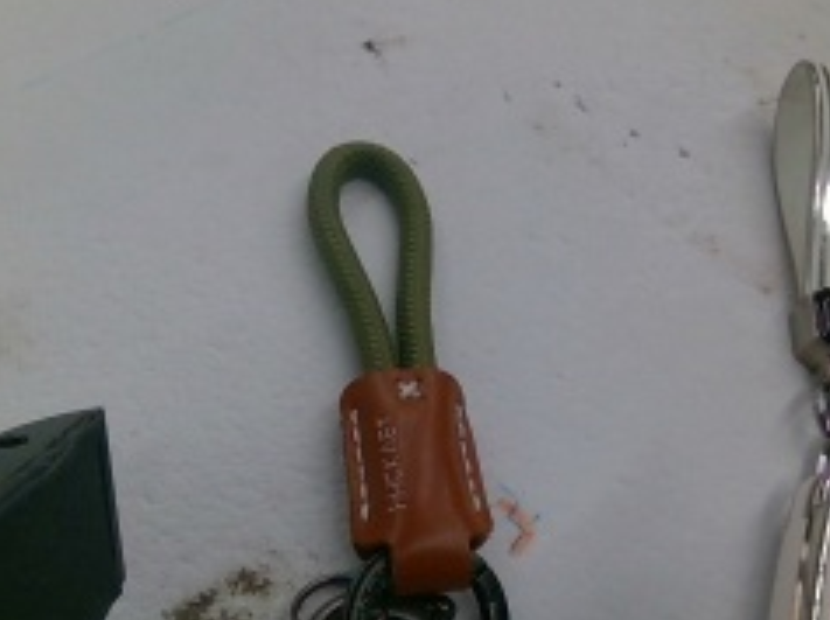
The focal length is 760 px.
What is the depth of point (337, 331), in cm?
15.7
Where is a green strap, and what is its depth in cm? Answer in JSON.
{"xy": [358, 162], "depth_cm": 17.6}
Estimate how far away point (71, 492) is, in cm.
8.3
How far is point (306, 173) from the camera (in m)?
0.178
